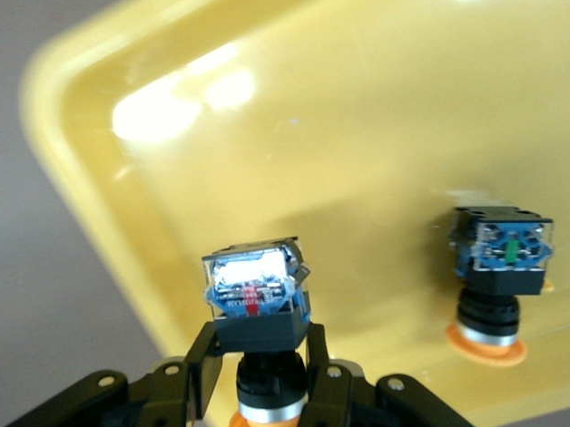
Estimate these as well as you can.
6 cm: is the yellow button located at (256,296) farther than that from the camera? -> Yep.
Can you see the tray? -> Yep.
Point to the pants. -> I don't see the pants anywhere in the frame.
What distance is point (75,401) from the camera at, in centimeters? No need to be exact. Tell me briefly. -> In camera coordinates, point (75,401) has a depth of 10 cm.
